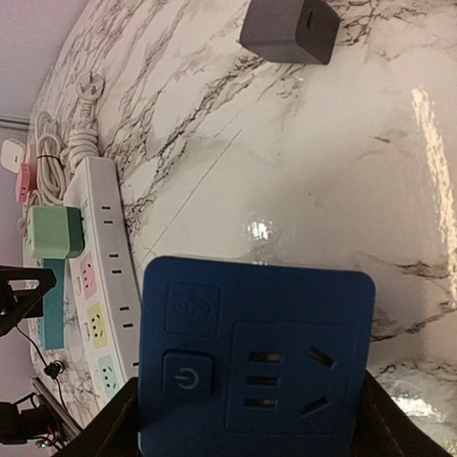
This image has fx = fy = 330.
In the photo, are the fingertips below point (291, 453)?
No.
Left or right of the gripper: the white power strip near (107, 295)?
The white power strip near (107, 295)? left.
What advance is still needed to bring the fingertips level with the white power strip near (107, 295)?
About 0.119 meters along the axis.
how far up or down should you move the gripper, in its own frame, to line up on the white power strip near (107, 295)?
The gripper should go 0.057 meters down.
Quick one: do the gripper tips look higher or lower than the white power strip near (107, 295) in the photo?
In the photo, the gripper tips appear lower than the white power strip near (107, 295).
